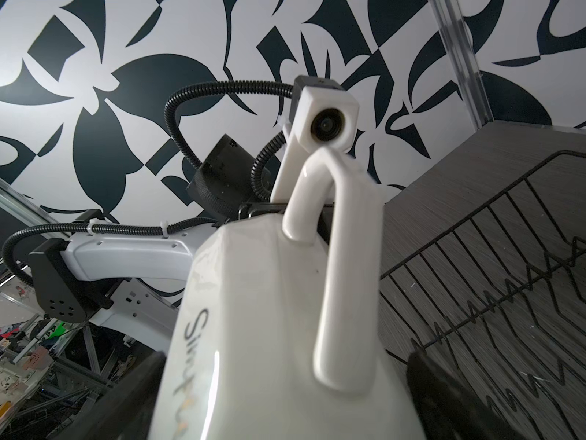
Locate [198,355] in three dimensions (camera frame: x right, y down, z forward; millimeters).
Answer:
(-25, 33, 64)

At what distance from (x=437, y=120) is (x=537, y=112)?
191 mm

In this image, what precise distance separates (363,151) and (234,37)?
0.395 m

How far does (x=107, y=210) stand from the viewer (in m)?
0.631

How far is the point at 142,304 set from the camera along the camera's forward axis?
1.302 ft

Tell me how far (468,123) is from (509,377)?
60.5cm

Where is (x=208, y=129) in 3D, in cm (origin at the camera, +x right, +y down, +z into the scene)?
(-20.6, -20.3, 59.1)

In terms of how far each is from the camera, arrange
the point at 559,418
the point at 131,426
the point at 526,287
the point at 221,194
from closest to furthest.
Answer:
the point at 131,426 < the point at 221,194 < the point at 559,418 < the point at 526,287

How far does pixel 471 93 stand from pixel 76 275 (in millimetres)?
863

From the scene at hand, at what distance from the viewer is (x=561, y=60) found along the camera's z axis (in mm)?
433

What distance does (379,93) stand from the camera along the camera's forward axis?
614 mm

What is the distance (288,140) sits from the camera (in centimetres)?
16.7

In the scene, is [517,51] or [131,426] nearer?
[131,426]

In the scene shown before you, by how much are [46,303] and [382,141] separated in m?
0.733

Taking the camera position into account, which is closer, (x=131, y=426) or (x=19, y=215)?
(x=131, y=426)

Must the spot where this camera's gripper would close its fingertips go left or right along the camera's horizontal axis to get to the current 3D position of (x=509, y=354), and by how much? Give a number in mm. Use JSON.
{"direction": "right", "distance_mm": 266}

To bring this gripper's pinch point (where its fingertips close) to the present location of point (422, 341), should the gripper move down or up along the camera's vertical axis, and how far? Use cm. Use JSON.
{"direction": "down", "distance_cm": 12.2}

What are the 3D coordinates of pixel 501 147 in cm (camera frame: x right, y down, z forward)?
(44.0, -14.3, 52.8)

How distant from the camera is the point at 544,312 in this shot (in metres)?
0.308

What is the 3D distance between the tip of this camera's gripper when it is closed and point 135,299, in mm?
394

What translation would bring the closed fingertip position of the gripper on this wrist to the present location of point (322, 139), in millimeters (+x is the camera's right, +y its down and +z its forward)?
(20, -98, 59)

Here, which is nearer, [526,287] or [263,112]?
[526,287]

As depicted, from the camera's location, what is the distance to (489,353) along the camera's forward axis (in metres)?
0.316

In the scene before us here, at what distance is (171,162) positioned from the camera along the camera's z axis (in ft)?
1.991

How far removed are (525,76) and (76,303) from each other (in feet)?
2.838

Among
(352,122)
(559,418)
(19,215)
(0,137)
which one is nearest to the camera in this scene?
(352,122)

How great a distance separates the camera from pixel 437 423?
0.077 m
